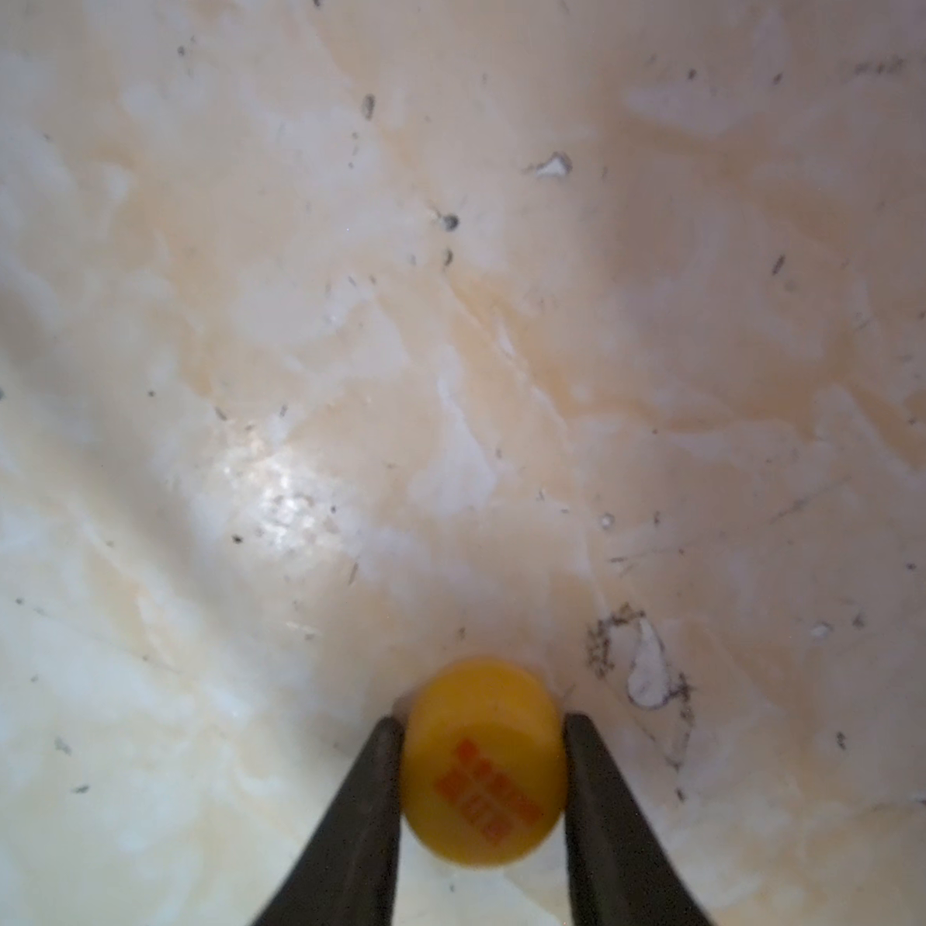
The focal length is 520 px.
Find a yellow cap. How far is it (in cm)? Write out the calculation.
Pixel: (482, 745)
Edges: (402, 761), (565, 761)
Size in pixels = 565 − 402 = 163 px
True size ≈ 2.6 cm
Distance from the camera = focal length × true size ÷ size in pixels = 520 × 2.6 ÷ 163 = 8.3 cm
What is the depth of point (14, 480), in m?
0.088
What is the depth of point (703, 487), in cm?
9.3
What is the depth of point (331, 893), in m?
0.059
